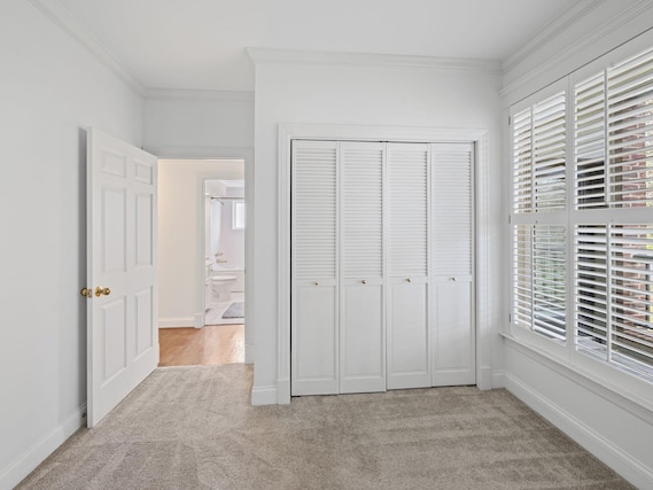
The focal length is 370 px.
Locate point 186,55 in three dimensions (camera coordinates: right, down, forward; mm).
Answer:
(-1106, -1495, 2908)

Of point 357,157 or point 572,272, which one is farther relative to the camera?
point 357,157

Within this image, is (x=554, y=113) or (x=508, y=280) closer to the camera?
(x=554, y=113)

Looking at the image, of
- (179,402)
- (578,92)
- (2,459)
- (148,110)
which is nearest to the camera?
(2,459)

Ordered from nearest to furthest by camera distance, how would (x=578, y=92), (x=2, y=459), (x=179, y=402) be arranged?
1. (x=2, y=459)
2. (x=578, y=92)
3. (x=179, y=402)

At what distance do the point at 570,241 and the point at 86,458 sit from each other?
3.19 m

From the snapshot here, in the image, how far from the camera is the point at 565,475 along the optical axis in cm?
197

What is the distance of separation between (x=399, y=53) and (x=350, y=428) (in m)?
2.77

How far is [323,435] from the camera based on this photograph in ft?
7.76

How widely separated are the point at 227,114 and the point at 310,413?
2893mm

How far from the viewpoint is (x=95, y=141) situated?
99.9 inches

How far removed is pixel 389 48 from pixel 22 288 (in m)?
2.84

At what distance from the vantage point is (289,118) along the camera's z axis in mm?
2852

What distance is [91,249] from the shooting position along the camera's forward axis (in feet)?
8.16

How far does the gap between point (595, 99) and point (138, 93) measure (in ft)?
12.0

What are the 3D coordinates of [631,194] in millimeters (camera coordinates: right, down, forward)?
(1580, -262, 1920)

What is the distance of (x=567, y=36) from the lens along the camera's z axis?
2.36m

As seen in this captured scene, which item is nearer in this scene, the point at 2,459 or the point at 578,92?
the point at 2,459

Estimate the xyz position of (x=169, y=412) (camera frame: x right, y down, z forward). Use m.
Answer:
(-1.15, 1.22, 2.69)

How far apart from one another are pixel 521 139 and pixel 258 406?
2.84m

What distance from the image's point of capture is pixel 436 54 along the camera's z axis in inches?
114

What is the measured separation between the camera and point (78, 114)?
2.51 meters

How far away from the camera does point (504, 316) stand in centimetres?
305
